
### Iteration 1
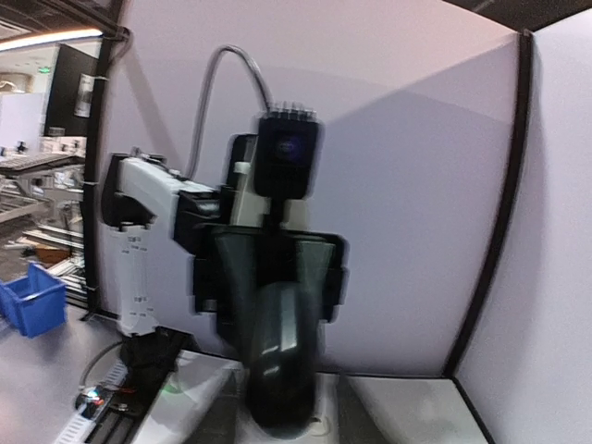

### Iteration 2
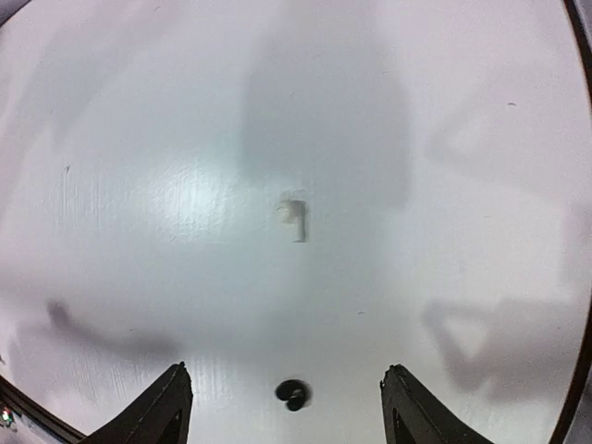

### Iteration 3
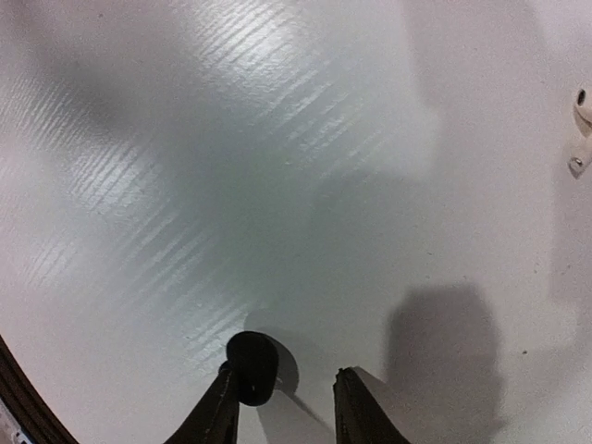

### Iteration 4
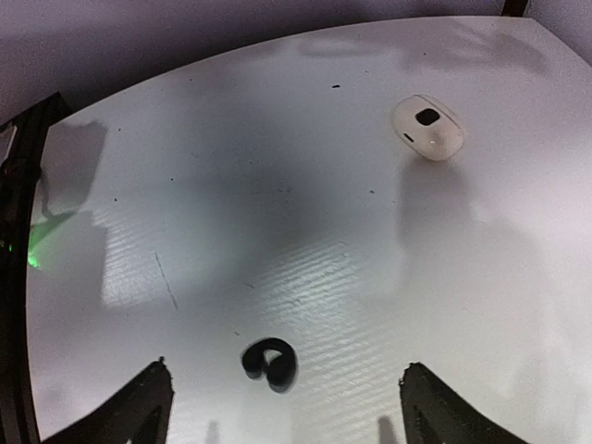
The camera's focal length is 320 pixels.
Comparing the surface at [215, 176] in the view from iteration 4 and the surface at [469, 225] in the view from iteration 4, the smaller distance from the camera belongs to the surface at [469, 225] in the view from iteration 4.
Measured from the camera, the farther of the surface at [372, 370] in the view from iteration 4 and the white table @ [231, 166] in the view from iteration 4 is the white table @ [231, 166] in the view from iteration 4.
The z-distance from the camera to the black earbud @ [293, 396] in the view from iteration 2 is 9 inches.
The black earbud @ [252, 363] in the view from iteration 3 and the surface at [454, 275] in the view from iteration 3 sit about 3 inches from each other.
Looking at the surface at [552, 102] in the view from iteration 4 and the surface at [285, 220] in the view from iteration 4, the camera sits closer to the surface at [285, 220] in the view from iteration 4.
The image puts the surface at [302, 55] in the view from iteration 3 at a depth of 4 inches.
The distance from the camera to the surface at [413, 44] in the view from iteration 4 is 11 inches.
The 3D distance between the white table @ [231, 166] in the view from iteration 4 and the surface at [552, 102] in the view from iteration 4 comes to 13 inches.
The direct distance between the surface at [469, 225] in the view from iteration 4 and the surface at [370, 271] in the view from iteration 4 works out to 3 inches.
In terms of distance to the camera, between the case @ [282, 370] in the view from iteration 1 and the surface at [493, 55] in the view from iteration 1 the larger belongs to the surface at [493, 55] in the view from iteration 1.
